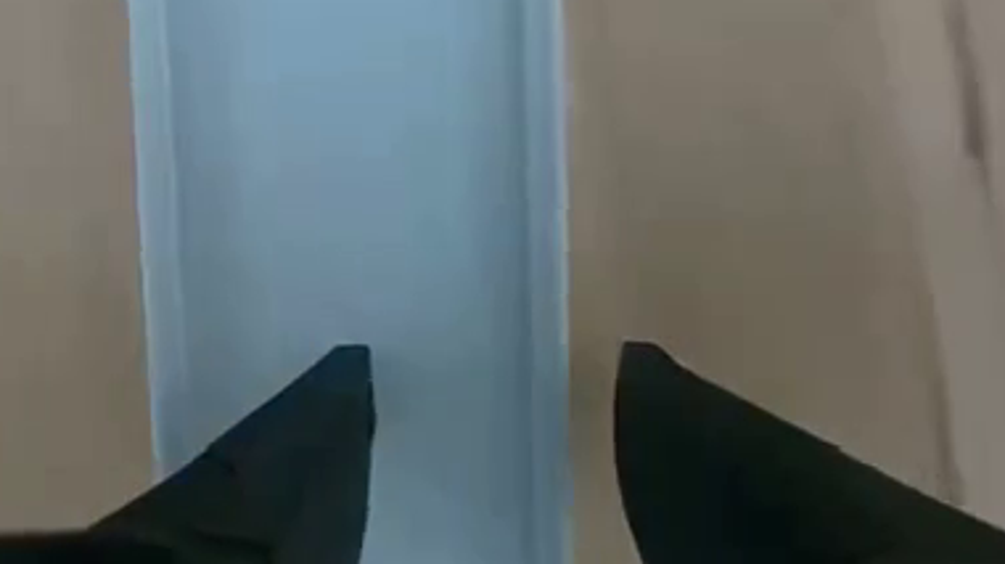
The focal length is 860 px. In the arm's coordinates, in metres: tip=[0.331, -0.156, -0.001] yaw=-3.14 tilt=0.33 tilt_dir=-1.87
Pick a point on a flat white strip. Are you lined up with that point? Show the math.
Flat white strip: pixel (339, 88)
Going straight down, the gripper lands at: (480, 360)
Offset right in the picture ≈ -0.019 m
Offset up in the picture ≈ 0.036 m
Picture right, in the arm's axes = (cos(yaw), sin(yaw)) = (cos(-3.14), sin(-3.14)) = (-1.000, -0.002)
Picture up, in the arm's axes = (-sin(yaw), cos(yaw)) = (0.002, -1.000)
Move = offset right * picture right + offset up * picture up = -0.019 * (-1.000, -0.002) + 0.036 * (0.002, -1.000) = (0.019, -0.036) m
Target = tip + move = (0.331, -0.156) + (0.019, -0.036) = (0.350, -0.192) m
Length of the move = sqrt(0.019^2 + (-0.036)^2) = 0.041 m
Lined up (within 0.02 m)? 0.041 >= 0.02, so no
